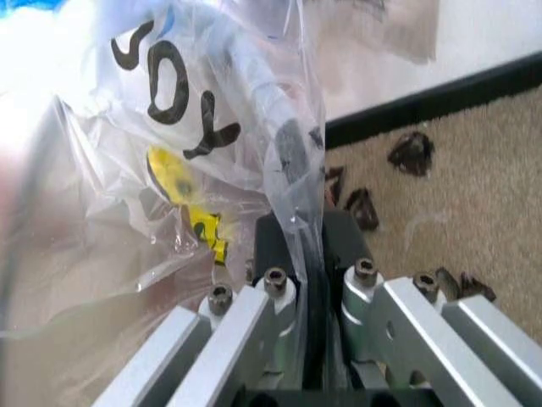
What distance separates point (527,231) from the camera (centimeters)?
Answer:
Approximately 34.5 cm.
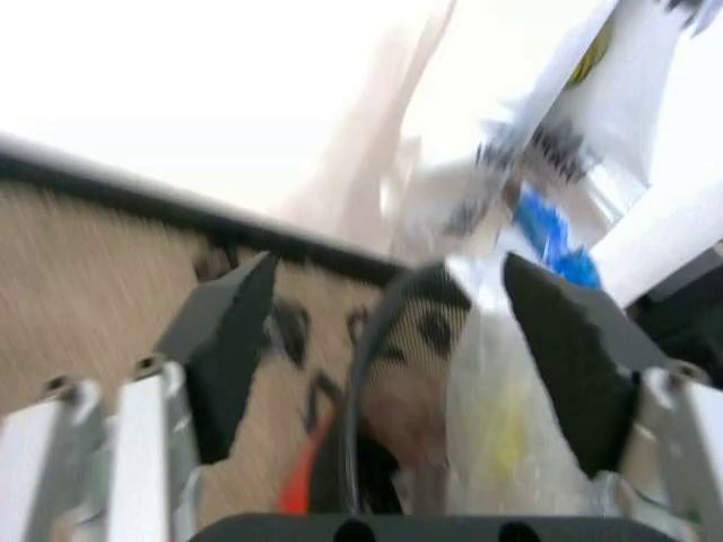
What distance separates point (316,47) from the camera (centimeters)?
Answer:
Approximately 31.0 cm.
